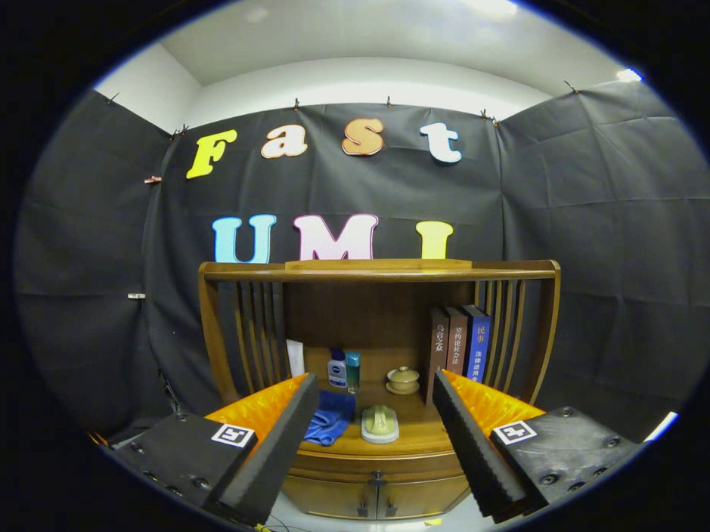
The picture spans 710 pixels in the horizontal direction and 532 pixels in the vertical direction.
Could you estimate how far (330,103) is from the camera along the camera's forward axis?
44.31 inches

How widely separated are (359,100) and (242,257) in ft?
3.961

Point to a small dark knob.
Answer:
[377,476]

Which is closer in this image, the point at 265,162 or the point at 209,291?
the point at 209,291

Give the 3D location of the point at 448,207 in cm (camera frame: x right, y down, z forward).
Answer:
(41.5, -30.8, 103.5)

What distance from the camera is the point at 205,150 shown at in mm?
1048

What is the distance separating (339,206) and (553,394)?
1.333m

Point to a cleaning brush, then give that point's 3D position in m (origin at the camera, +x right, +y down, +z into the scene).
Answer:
[379,425], at (0.040, 0.345, 0.374)

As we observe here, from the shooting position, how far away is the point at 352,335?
2.189 ft

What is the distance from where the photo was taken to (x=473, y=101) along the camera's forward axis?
1.154 meters

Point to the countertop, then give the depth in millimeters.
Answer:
[415,434], 377 millimeters

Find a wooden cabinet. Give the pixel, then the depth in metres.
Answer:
(377,295), 0.663 metres

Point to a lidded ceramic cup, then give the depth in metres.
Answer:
(403, 379), 0.556 metres

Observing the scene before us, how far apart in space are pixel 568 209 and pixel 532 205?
0.652 ft

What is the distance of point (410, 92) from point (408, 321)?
155.5cm

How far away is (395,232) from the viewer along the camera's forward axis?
1031mm

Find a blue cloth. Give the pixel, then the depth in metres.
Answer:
(330, 417), 0.394 metres

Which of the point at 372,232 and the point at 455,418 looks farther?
the point at 372,232

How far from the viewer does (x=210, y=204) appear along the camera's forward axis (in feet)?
3.362

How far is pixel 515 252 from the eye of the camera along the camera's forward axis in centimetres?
99.1

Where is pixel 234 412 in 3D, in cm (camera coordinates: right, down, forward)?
(-5.8, 7.5, 8.4)

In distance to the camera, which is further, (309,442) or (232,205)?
(232,205)

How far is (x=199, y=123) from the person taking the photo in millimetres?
1095
